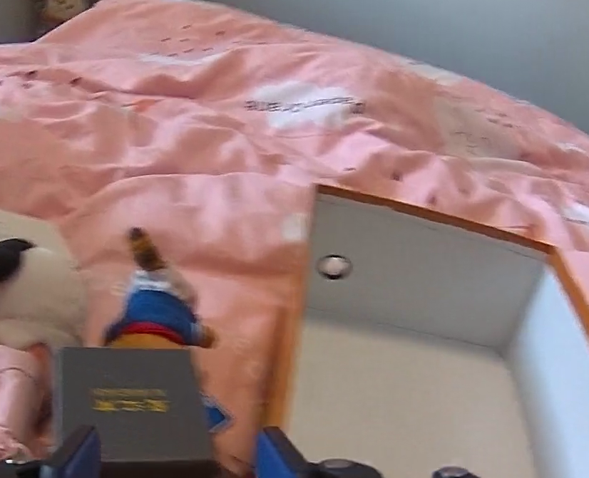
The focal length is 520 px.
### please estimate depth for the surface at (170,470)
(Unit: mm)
~218 mm

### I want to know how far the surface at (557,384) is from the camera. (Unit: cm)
~36.2 cm

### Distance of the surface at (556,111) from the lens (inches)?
~75.3 in

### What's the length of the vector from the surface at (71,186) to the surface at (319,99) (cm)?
~42.1 cm

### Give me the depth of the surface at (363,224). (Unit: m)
~0.418 m

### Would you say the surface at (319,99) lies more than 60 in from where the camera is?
no

